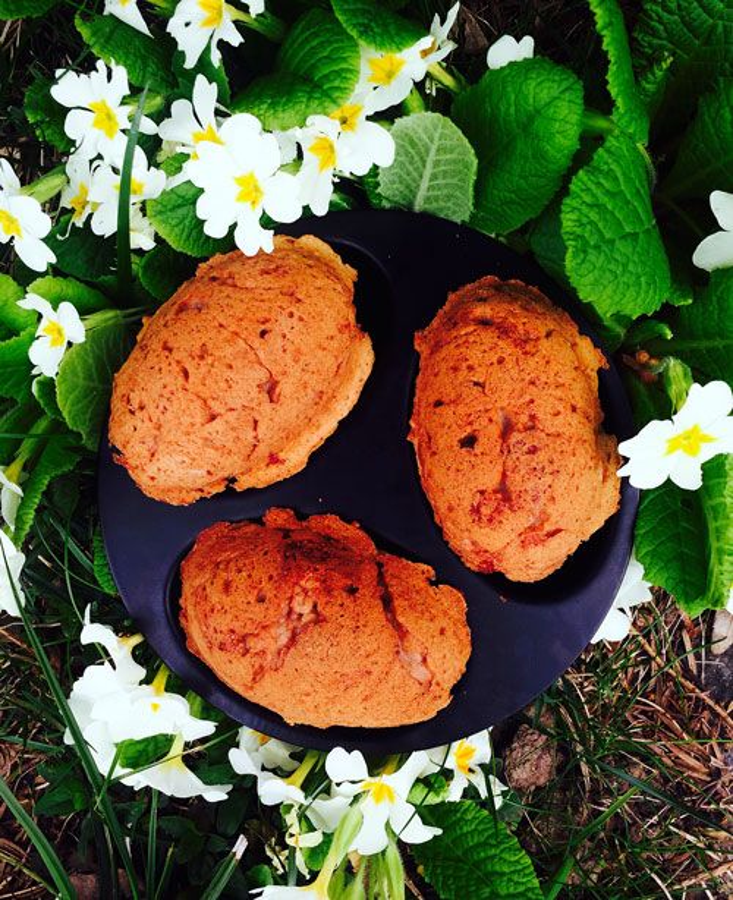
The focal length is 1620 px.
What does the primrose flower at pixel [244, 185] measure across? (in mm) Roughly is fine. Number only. 28
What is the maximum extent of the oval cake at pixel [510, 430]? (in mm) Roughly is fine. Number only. 90
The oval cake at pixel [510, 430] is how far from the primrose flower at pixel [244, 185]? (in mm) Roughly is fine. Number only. 105
